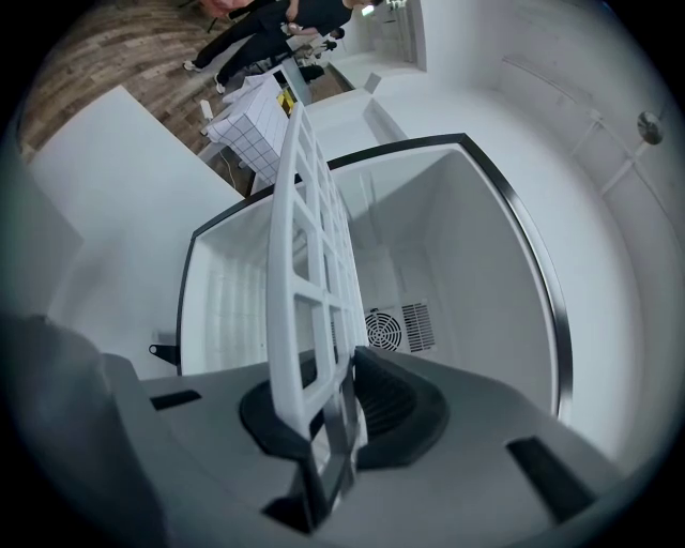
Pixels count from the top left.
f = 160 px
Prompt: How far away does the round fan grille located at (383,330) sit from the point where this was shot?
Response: About 288 mm

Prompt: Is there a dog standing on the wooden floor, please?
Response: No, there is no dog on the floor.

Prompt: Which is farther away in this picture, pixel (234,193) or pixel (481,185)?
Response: Pixel (234,193)

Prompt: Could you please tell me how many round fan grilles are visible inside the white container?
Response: There is one round fan grille.

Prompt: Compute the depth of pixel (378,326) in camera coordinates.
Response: About 292 mm

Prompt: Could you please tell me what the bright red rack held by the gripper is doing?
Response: The rack is white, not red.

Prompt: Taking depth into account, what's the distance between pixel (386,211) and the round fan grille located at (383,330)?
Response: About 210 mm

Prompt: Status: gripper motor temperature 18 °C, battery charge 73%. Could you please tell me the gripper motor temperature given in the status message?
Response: 18 °C

